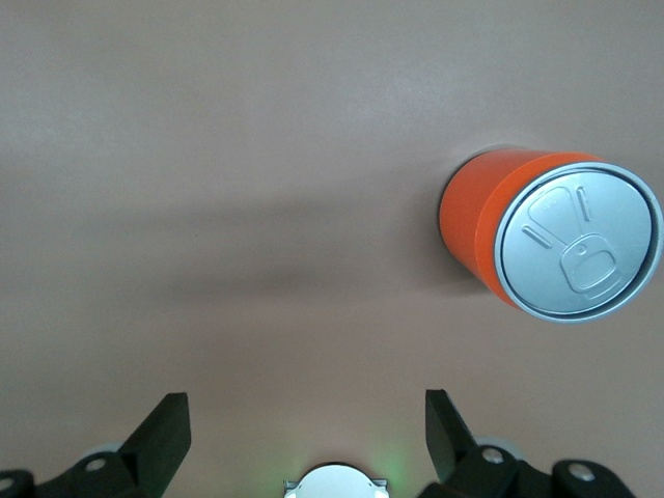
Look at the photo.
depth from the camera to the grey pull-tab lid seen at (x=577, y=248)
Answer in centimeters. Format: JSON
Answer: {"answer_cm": 39}
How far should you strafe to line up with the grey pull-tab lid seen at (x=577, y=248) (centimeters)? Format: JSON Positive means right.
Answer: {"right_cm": 25}
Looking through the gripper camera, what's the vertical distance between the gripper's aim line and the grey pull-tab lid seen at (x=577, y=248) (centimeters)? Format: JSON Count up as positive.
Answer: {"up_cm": 3}
